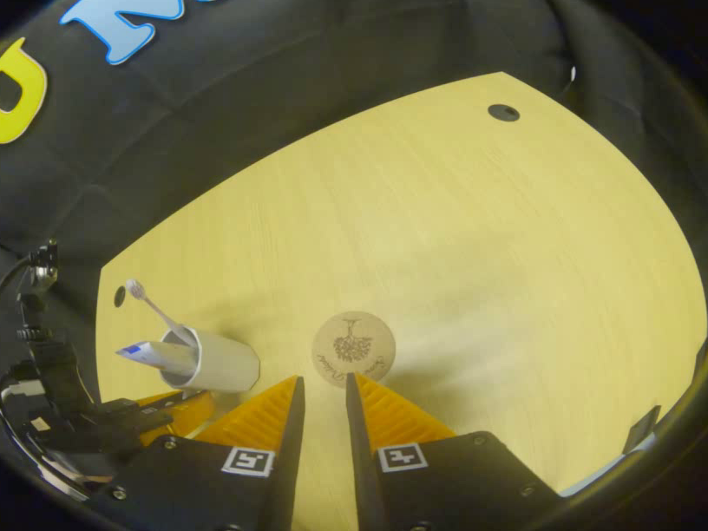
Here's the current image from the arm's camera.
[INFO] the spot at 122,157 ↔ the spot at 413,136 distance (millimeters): 549
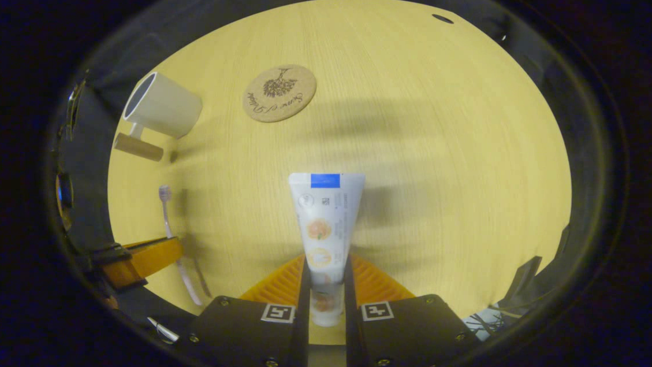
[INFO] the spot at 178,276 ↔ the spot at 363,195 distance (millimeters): 307
